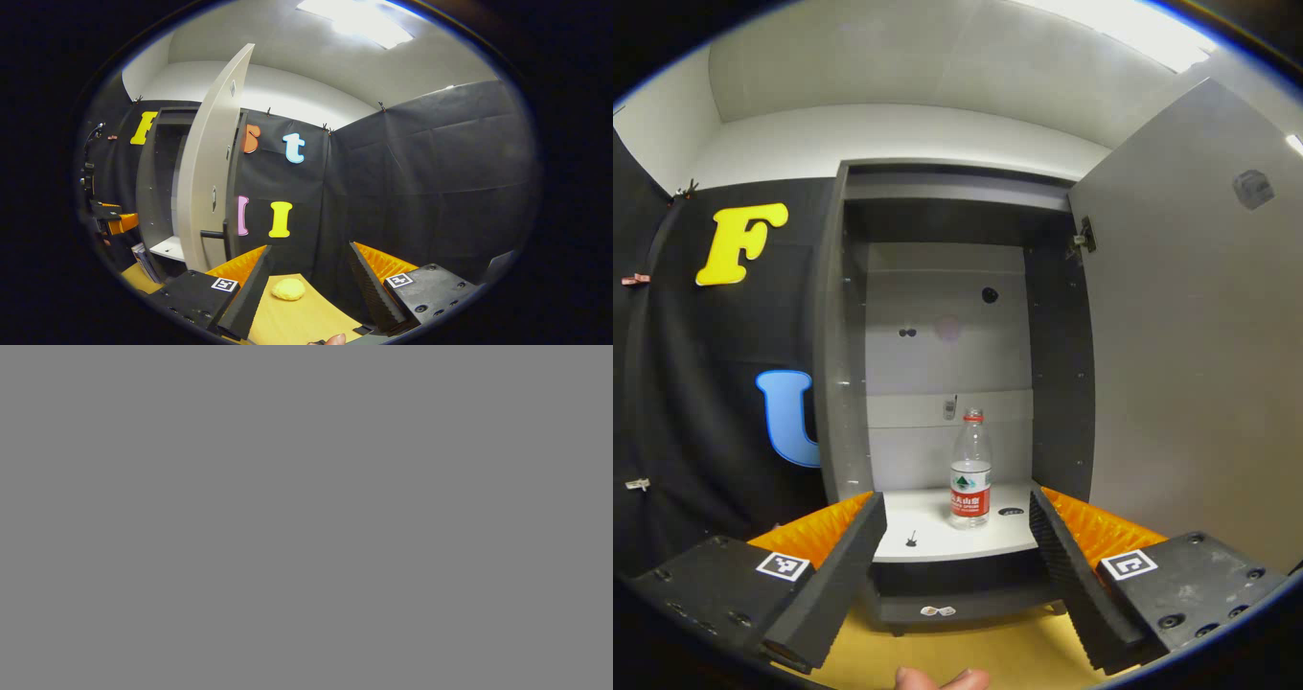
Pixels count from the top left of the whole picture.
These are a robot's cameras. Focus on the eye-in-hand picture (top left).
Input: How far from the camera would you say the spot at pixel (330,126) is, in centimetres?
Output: 137.7
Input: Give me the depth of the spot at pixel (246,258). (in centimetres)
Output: 10.8
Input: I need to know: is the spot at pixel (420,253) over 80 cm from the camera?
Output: nope
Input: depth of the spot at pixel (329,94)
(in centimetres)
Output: 168.8
